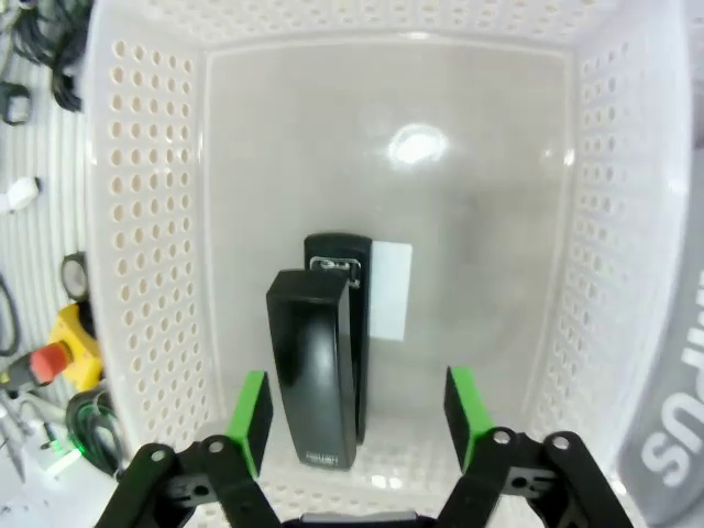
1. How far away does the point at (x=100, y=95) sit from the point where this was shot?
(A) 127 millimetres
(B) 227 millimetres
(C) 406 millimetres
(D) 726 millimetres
A
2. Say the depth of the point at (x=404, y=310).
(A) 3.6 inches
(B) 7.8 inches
B
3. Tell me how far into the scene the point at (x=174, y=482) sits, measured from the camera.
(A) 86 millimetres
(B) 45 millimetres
A
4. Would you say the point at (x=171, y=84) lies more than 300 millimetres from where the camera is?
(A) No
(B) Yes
A
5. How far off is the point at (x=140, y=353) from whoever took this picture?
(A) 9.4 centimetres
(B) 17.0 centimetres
B
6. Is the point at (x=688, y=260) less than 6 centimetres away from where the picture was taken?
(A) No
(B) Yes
A
